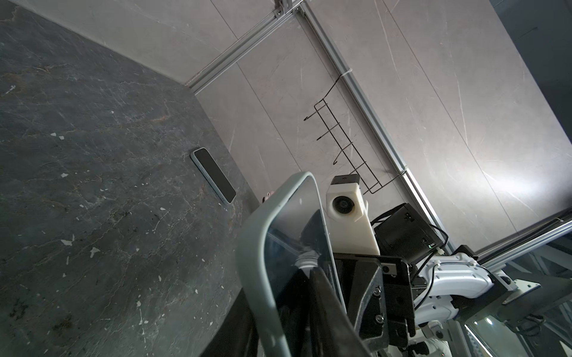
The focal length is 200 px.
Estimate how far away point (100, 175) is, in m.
0.264
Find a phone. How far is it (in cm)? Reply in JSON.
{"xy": [201, 156], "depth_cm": 49.9}
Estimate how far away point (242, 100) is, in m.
0.741
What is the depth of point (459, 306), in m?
0.388
